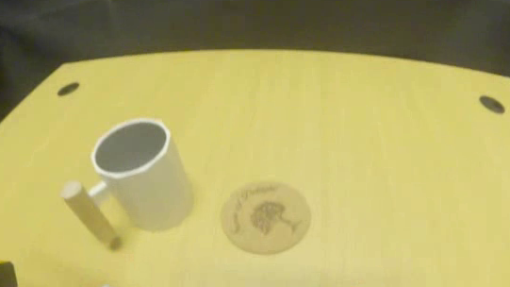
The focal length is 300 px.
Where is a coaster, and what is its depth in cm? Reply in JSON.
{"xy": [264, 214], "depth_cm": 31.2}
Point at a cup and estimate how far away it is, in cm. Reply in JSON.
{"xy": [134, 156], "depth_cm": 31.1}
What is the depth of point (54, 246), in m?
0.306
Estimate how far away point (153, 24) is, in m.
0.617
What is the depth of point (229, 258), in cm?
28.4
